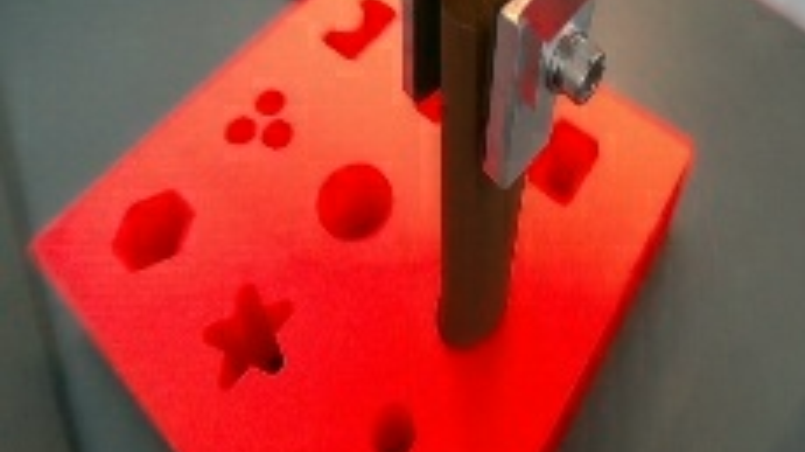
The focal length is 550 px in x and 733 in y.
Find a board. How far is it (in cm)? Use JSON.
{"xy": [211, 439], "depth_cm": 20.9}
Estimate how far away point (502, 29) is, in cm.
11.3
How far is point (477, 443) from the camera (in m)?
0.205
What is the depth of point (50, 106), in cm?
37.7
